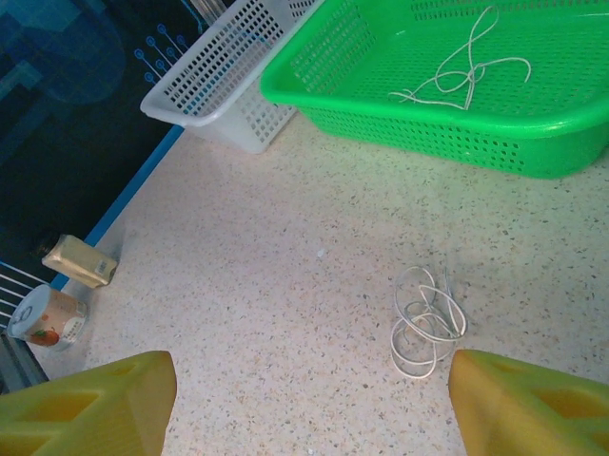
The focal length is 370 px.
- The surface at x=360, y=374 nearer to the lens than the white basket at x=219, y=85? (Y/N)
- Y.
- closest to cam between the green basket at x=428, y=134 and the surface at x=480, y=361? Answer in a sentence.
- Of the two, the green basket at x=428, y=134 and the surface at x=480, y=361, the one nearest the camera is the surface at x=480, y=361.
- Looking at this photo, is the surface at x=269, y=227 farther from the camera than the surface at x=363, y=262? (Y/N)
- Y.
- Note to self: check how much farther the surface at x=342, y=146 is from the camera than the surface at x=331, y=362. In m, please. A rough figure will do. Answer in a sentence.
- In this image, the surface at x=342, y=146 is behind the surface at x=331, y=362 by roughly 0.15 m.
